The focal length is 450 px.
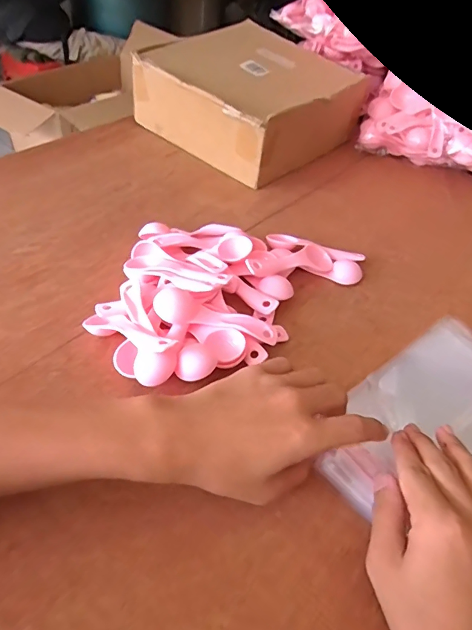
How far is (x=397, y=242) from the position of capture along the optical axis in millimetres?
589

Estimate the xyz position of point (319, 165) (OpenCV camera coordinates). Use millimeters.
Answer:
(132, -238, 717)

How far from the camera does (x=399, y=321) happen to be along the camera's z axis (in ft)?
1.58

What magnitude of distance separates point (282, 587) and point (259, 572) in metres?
0.02

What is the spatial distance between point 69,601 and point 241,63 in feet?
2.42

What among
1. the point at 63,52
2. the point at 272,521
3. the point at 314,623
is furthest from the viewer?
the point at 63,52

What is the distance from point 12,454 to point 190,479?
0.10 metres

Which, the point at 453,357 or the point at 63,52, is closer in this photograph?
the point at 453,357

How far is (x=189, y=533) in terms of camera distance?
31.2 cm

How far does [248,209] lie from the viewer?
599mm

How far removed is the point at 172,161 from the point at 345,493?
53.8 cm

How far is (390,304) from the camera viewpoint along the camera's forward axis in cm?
49.7

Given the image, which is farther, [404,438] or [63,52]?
[63,52]

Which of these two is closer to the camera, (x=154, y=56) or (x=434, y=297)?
(x=434, y=297)

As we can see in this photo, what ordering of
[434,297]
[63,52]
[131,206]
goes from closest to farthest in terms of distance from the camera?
[434,297] → [131,206] → [63,52]

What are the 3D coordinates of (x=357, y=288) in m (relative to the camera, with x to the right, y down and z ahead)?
(0.137, -0.030, 0.510)

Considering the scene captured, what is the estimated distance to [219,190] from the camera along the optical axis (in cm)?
62.3

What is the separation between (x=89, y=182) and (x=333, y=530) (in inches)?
20.10

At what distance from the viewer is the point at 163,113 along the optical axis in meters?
0.70

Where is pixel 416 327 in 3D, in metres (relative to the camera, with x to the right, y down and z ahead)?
(0.190, 0.013, 0.478)

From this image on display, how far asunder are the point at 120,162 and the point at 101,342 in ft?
1.13

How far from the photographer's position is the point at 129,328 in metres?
0.39

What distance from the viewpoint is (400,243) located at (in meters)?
0.59
